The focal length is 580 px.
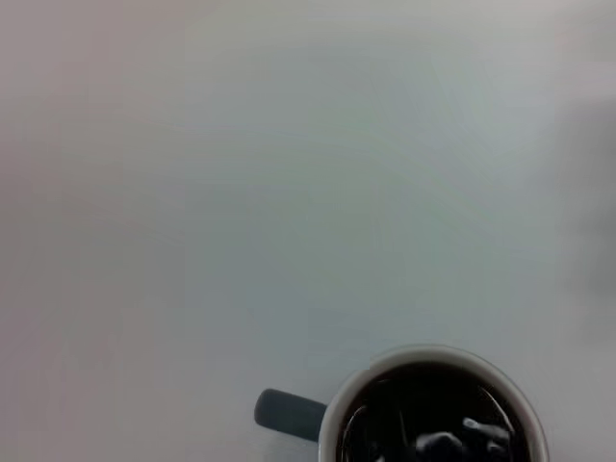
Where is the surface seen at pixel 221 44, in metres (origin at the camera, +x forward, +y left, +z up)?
(0.417, 0.056, 0.134)

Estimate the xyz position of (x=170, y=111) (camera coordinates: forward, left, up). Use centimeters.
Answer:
(40.6, 9.0, 8.5)

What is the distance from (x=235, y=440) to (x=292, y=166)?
16.4cm

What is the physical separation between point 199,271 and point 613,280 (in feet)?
0.747

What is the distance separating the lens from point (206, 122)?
0.396 metres

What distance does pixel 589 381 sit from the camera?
0.288 metres

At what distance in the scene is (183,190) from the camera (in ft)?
1.249

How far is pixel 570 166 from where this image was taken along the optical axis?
0.330m

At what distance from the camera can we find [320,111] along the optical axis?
0.378 m

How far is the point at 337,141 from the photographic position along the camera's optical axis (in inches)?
14.47

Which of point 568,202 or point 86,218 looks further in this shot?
point 86,218

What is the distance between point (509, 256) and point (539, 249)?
16 millimetres

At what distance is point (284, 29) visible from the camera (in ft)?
1.345

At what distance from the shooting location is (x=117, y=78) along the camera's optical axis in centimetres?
42.7

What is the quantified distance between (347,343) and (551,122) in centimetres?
17.3

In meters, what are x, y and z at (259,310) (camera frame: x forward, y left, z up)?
(0.339, 0.024, -0.045)

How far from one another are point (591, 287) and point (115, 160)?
30.2cm

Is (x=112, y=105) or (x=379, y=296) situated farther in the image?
(x=112, y=105)

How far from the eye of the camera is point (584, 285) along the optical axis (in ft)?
1.000

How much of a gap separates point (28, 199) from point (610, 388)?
37.0 cm

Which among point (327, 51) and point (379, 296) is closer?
point (379, 296)
